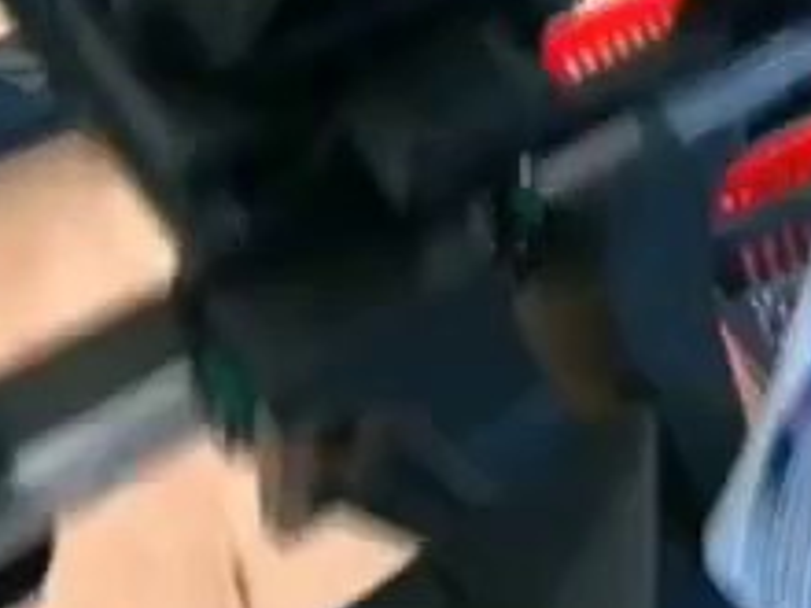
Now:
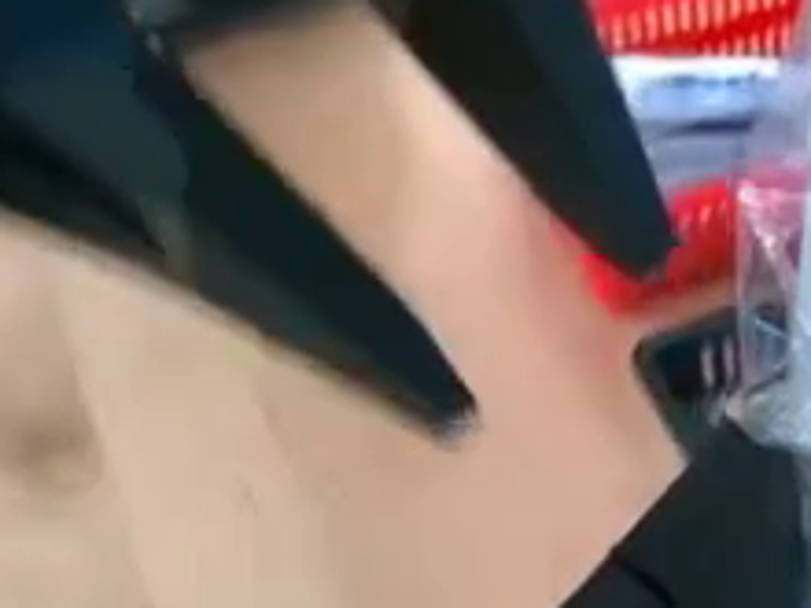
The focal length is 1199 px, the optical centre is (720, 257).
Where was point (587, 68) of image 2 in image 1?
moved
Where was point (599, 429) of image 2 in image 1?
hidden
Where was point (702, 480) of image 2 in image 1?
on the gripper
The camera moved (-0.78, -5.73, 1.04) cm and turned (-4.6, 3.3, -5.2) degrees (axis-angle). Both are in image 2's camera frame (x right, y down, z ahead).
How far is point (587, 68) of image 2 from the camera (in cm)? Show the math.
In image 1: it moved, so can't triangulate
Estimated depth ≈ 15.2 cm
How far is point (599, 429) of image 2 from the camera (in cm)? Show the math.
In image 1: hidden, so can't triangulate
Estimated depth ≈ 37.4 cm
